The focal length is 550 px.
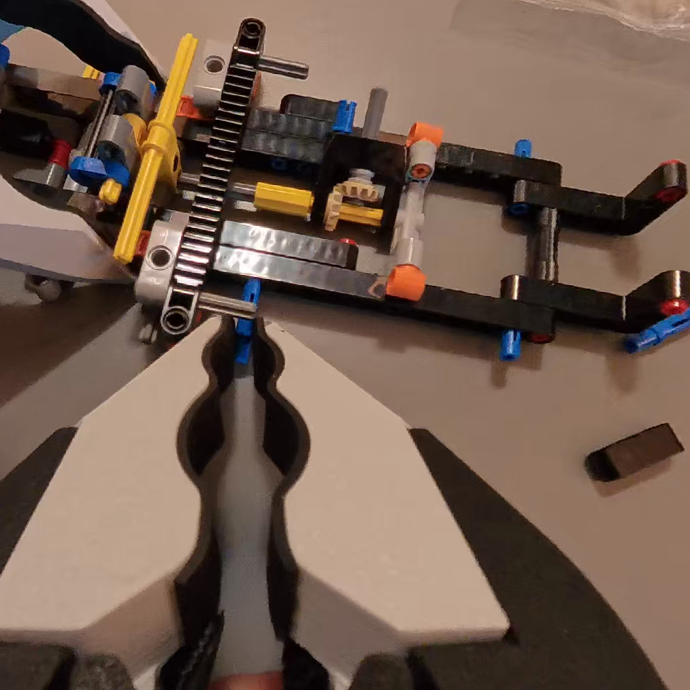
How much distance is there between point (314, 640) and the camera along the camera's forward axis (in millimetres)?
71

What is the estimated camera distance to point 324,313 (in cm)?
16.2

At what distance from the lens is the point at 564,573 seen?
0.075 meters

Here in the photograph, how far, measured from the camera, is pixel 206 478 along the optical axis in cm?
14.2

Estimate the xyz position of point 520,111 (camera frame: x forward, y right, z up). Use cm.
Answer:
(19.5, 5.2, 7.4)

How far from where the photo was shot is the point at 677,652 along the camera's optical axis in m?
0.152

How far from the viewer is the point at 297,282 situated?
151 millimetres

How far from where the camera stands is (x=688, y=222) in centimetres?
19.3

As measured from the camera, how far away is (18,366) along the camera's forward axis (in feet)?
0.460

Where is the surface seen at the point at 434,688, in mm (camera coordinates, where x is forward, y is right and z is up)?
(60, 9, -37)

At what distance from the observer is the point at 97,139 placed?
13.9 centimetres
